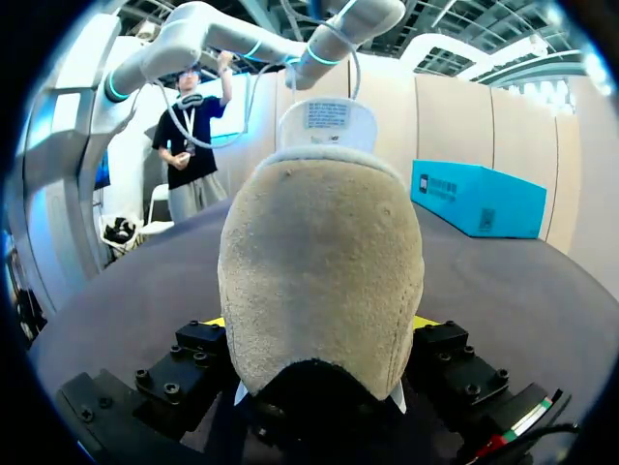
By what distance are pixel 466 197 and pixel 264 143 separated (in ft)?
6.316

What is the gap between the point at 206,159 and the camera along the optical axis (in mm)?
1109

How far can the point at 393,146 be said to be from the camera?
156.4 cm

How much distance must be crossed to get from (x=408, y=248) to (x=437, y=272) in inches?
7.77

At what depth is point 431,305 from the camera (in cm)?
16.4

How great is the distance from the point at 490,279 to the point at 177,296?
368mm

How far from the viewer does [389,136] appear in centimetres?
151.7

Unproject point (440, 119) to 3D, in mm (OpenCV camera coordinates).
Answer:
(1096, -1107, 1428)

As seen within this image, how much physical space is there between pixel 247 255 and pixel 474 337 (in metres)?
0.176

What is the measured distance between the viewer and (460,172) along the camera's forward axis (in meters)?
0.348

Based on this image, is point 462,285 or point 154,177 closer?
point 462,285

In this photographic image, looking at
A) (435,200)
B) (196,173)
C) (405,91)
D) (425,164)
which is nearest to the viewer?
(435,200)

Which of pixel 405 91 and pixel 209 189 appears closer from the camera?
pixel 209 189

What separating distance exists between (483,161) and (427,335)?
6.877 feet

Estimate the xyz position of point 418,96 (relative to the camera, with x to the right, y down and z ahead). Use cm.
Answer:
(91.1, -135.8, 143.9)

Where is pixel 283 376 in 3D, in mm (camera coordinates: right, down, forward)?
(-12, 43, 52)

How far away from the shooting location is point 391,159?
1601mm

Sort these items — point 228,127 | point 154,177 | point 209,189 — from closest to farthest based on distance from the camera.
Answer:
point 209,189, point 228,127, point 154,177

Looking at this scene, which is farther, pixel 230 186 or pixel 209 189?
pixel 230 186

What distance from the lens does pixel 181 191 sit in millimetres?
1047

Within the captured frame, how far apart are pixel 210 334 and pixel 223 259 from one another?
0.040 m

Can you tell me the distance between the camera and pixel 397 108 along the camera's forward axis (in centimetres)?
144.1

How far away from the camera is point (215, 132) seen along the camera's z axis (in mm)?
1683
